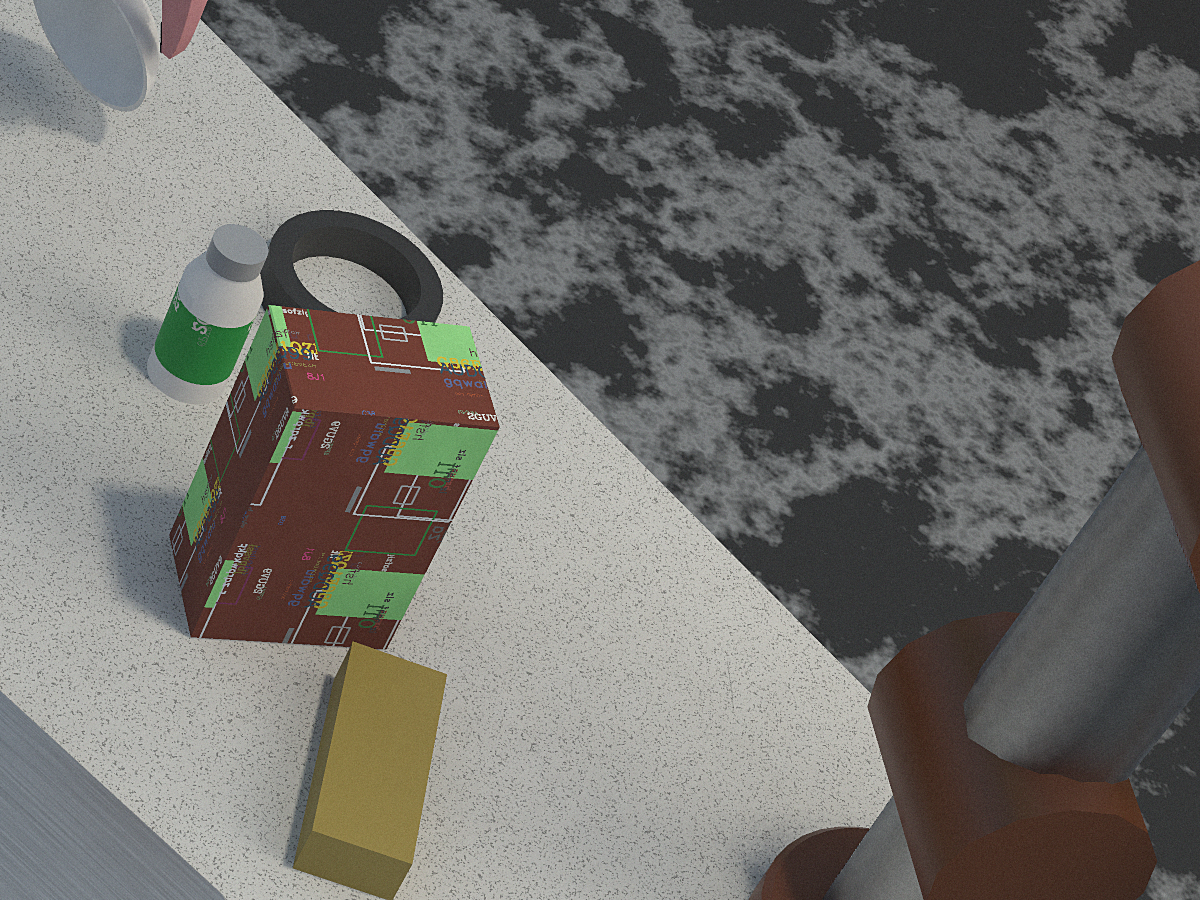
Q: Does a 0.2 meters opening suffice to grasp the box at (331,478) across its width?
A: Yes
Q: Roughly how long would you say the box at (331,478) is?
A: 0.18 meters
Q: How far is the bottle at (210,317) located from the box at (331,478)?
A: 0.18 meters
